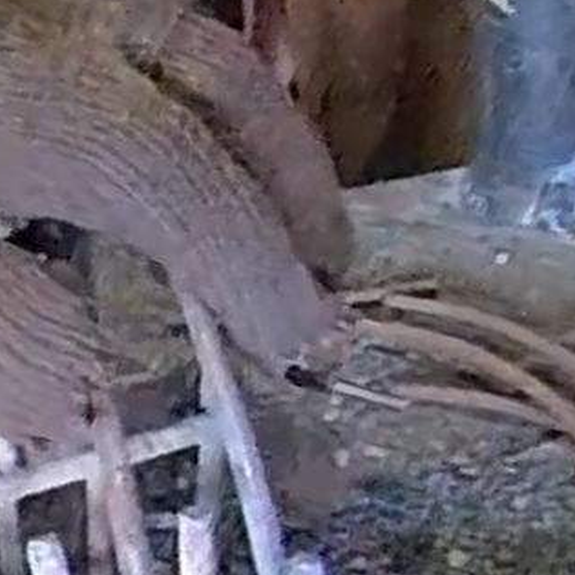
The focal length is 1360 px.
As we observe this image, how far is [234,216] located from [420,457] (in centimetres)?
16.1

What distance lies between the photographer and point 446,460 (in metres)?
0.387

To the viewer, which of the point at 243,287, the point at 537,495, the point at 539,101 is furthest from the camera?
the point at 539,101

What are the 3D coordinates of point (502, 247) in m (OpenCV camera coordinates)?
(0.077, -0.014, 0.487)

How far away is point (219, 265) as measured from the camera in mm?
246

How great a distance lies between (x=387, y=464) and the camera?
0.387 metres

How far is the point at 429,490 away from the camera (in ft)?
1.240

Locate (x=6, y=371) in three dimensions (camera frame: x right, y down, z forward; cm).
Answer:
(-4.6, 1.4, 22.4)

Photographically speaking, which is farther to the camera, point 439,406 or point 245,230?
point 439,406

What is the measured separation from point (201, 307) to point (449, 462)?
159 millimetres

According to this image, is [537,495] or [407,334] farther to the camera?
[407,334]

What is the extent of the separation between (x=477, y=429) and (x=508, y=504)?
1.23 inches

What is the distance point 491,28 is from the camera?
46.8 cm

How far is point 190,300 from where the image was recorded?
248 millimetres

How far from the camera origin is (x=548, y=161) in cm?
48.5

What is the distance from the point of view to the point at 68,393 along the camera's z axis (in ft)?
0.730

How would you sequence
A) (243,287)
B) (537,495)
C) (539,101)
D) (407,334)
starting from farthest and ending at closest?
(539,101) → (407,334) → (537,495) → (243,287)

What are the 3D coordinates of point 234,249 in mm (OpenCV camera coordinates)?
(-10, -7, 246)

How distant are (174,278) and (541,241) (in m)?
0.269

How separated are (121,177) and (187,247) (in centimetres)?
1.7

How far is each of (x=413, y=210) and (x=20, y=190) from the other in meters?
0.283

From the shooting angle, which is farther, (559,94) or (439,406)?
(559,94)

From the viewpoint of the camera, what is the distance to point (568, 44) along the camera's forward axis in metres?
0.462
